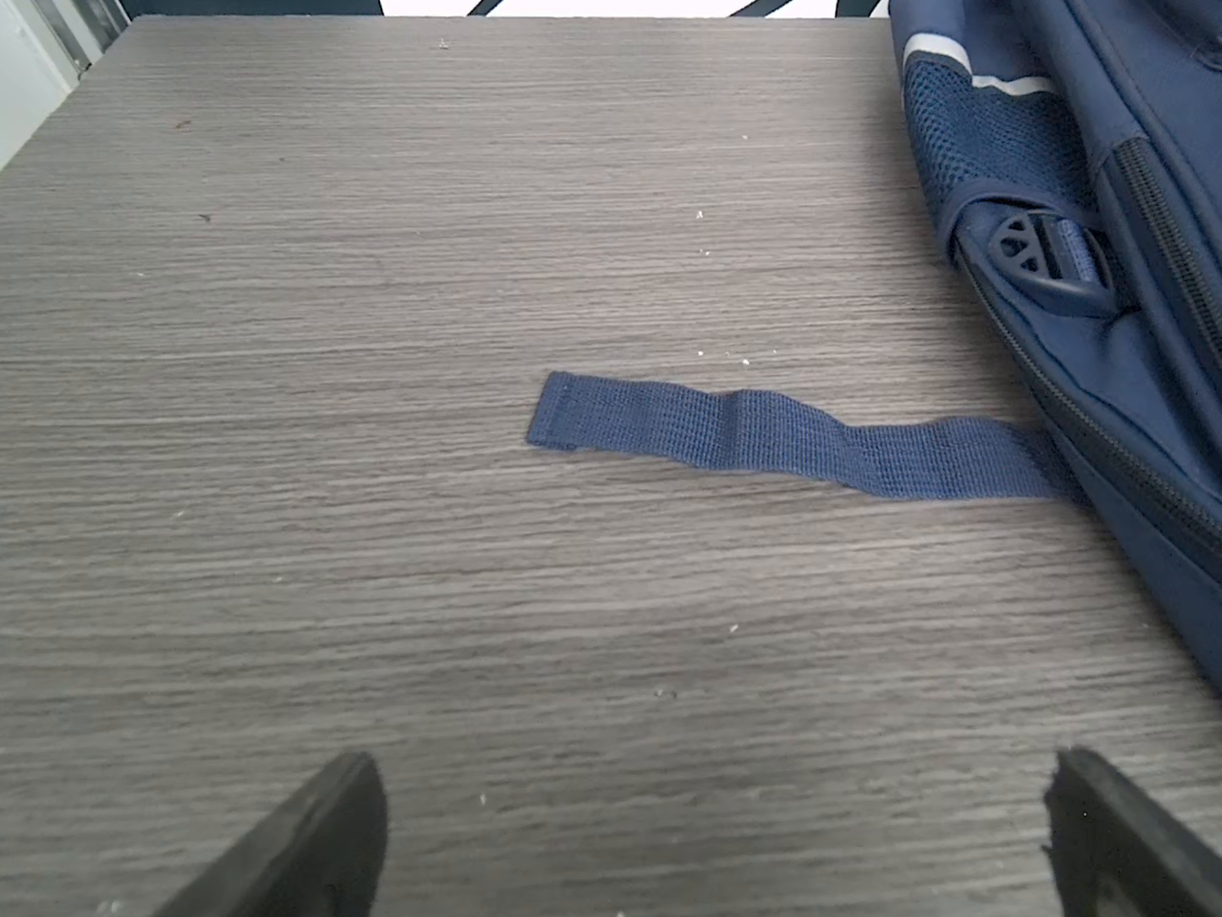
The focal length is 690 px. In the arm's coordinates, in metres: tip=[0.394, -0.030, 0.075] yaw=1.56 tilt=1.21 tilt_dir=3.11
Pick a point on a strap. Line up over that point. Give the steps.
Strap: pixel (749, 431)
Going straight down, the gripper lands at: (689, 885)
Error right in the image ~ 0.017 m
Error up in the image ~ 0.105 m
Image right, in the arm's axes = (cos(yaw), sin(yaw)) = (cos(1.56), sin(1.56)) = (0.011, 1.000)
Image up, in the arm's axes = (-sin(yaw), cos(yaw)) = (-1.000, 0.011)
Move = error right * image right + error up * image up = 0.017 * (0.011, 1.000) + 0.105 * (-1.000, 0.011) = (-0.105, 0.018) m
Target = tip + move = (0.394, -0.030) + (-0.105, 0.018) = (0.289, -0.012) m
Distance to move = sqrt((-0.105)**2 + 0.018**2) = 0.107 m
Already lined up (within 0.02 m)? 0.107 >= 0.02, so no
